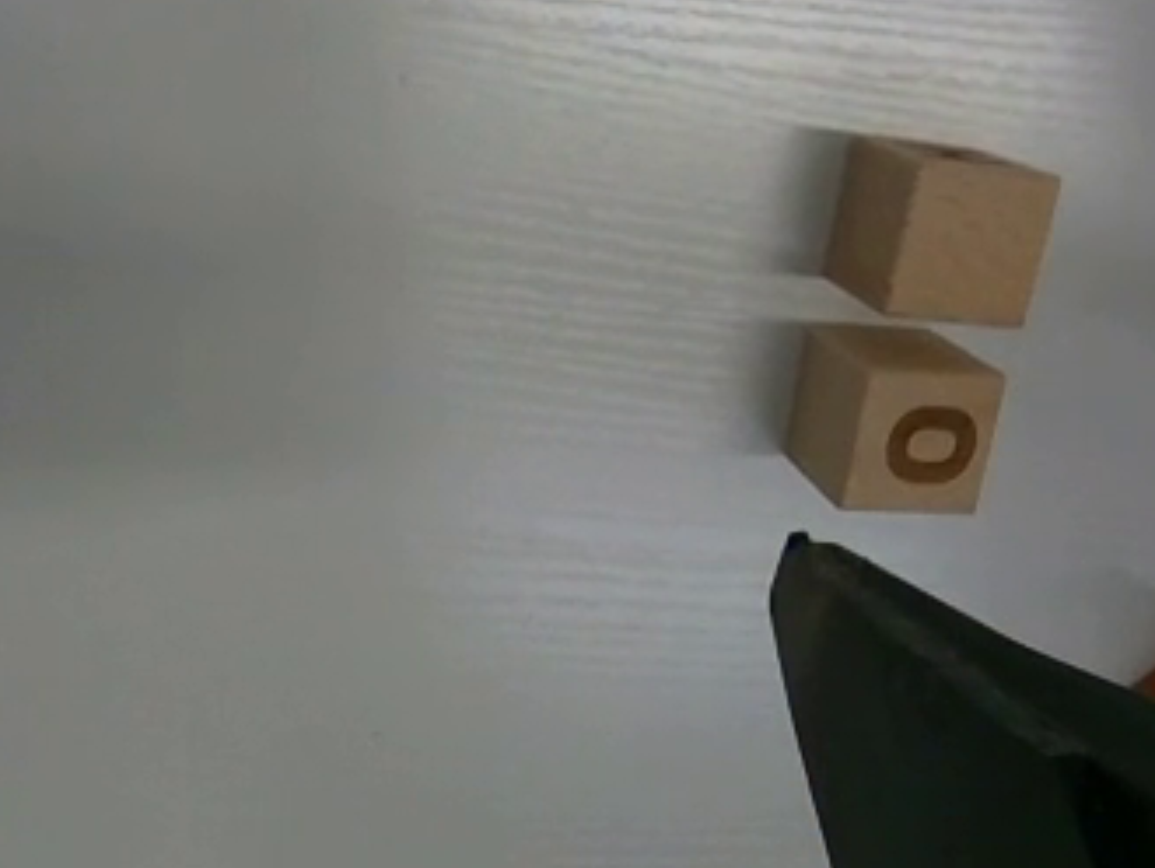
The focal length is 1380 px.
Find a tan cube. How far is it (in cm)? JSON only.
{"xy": [894, 411], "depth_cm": 26.4}
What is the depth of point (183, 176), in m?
0.261
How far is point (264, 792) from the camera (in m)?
0.309
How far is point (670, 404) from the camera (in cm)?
28.9
